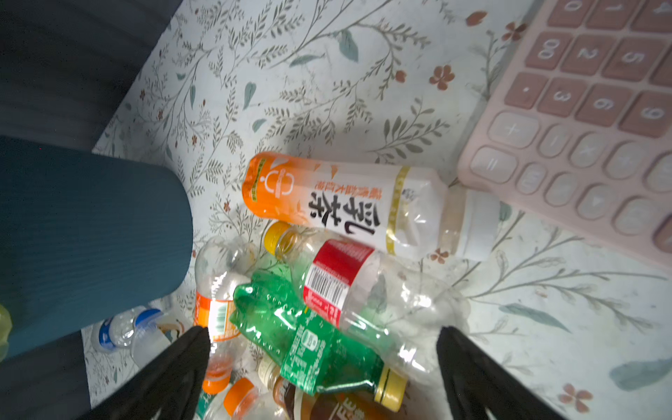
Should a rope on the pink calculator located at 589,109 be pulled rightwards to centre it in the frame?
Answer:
No.
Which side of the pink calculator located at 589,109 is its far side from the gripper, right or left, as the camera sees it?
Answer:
Right.
